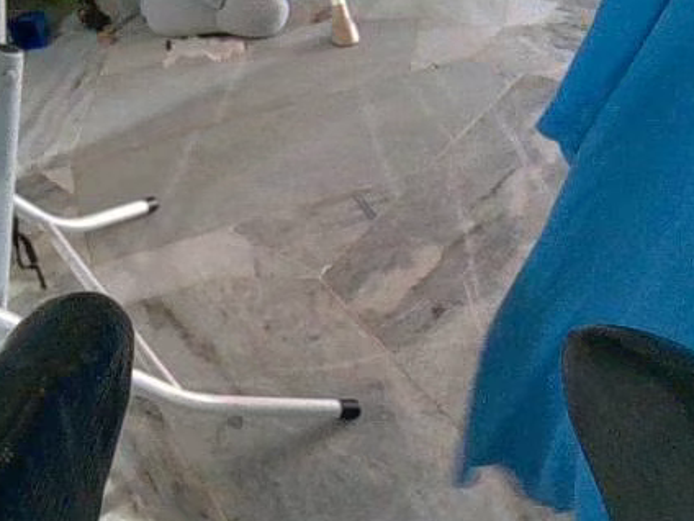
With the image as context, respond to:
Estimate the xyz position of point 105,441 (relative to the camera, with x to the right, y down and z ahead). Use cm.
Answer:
(-3.1, 2.4, 8.4)

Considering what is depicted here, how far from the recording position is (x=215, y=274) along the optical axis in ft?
3.500

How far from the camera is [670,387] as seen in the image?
0.251 feet

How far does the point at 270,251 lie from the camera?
1101mm

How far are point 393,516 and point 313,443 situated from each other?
5.50 inches

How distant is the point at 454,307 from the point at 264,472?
1.243ft

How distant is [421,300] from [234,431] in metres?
0.345

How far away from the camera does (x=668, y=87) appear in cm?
32.2

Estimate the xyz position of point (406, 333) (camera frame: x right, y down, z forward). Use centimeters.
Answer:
(8.7, 10.8, 97.5)

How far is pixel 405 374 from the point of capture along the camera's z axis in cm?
92.4

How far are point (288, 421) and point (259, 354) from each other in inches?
4.77

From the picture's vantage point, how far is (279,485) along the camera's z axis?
0.814 meters

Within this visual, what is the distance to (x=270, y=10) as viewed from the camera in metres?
1.594

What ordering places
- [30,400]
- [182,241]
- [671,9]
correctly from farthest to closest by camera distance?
[182,241] → [671,9] → [30,400]

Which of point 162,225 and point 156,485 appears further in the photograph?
point 162,225

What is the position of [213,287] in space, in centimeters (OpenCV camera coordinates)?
(-21.2, 4.4, 104.6)

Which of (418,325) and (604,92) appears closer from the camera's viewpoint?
(604,92)

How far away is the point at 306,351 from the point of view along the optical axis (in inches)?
37.52

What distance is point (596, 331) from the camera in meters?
0.093

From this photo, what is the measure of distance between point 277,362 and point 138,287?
11.01 inches

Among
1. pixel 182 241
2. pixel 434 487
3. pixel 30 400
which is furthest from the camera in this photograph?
pixel 182 241

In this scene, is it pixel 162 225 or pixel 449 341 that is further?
pixel 162 225

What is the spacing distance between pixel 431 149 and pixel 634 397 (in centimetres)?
123.4
